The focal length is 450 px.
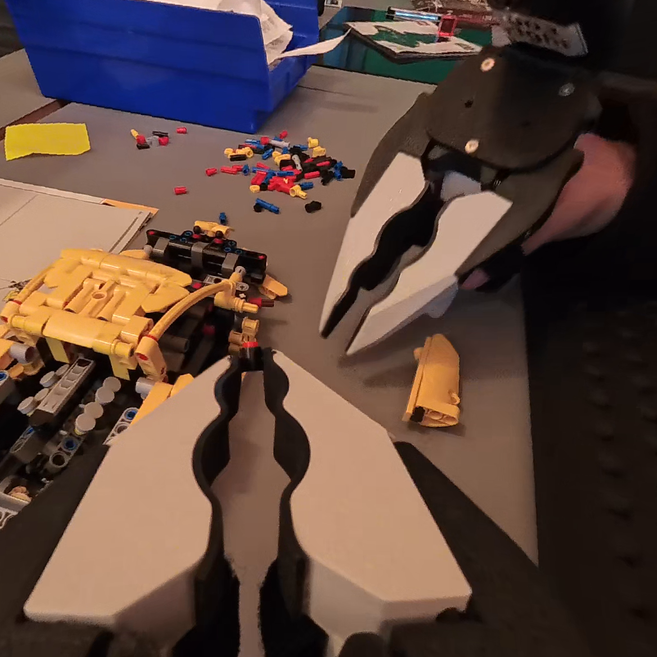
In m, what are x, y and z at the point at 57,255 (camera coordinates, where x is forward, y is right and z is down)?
(0.314, -0.198, -0.053)

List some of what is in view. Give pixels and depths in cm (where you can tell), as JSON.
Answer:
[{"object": "yellow scrap", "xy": [46, 140], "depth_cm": 44.7}, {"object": "black perforated mat", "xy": [653, 503], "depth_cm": 21.7}, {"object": "half-built yellow car", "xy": [81, 345]}]

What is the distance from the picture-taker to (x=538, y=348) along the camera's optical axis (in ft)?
0.997

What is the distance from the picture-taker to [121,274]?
0.205 m

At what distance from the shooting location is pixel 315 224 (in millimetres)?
398

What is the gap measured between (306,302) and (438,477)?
0.239 meters

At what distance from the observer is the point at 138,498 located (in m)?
0.074

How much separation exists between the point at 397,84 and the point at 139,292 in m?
0.620

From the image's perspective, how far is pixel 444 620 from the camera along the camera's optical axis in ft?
0.201

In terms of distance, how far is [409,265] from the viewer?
0.809 ft

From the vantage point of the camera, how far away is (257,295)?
0.317m

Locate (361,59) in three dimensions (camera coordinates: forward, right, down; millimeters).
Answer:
(782, 38, -400)

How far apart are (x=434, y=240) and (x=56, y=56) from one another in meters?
0.497

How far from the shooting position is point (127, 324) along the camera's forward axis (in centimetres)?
18.1

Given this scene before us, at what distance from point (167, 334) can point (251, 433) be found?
70 mm
